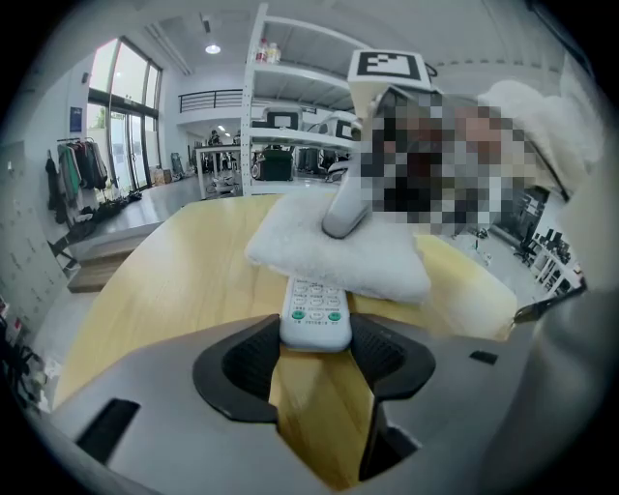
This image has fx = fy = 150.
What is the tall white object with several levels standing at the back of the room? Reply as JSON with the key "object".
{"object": "shelving unit"}
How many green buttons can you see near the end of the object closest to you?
There are two green buttons.
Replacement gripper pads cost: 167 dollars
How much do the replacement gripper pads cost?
The replacement gripper pads cost 167 dollars.
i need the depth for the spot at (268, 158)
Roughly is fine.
39 inches
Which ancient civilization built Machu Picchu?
The Inca
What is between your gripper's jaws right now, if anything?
A white remote control
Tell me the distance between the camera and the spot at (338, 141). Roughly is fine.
35 inches
